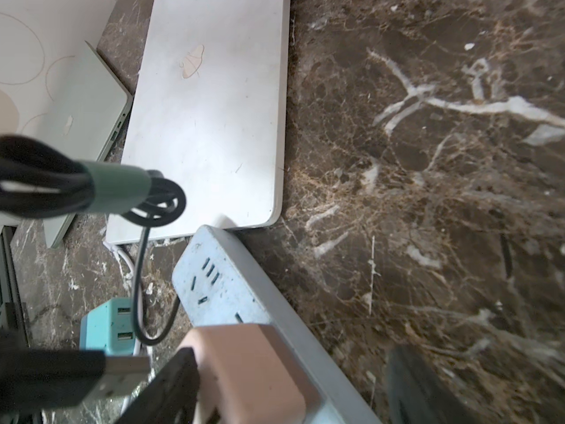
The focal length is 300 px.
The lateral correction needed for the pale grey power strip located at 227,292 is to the left.
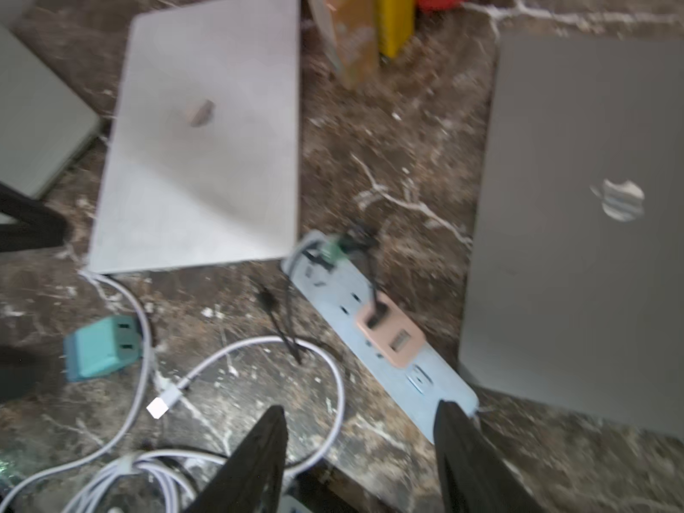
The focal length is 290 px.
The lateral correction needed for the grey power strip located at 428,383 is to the right.
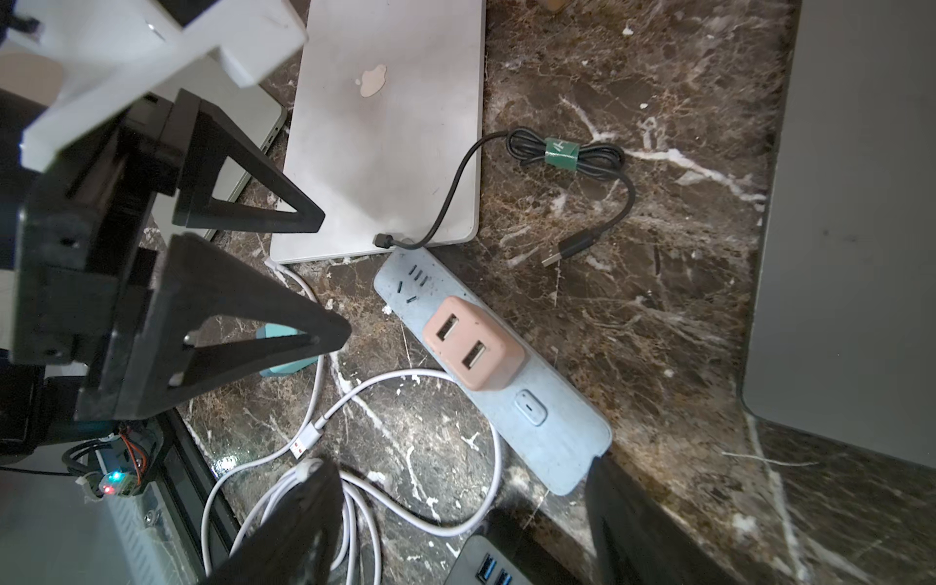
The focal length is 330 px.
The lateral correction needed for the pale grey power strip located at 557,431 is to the right.
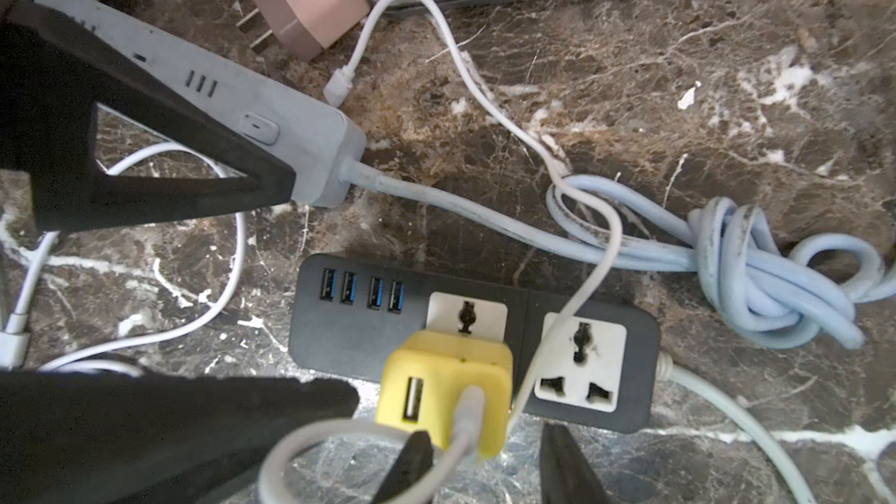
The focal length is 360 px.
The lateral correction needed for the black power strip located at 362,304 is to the left.
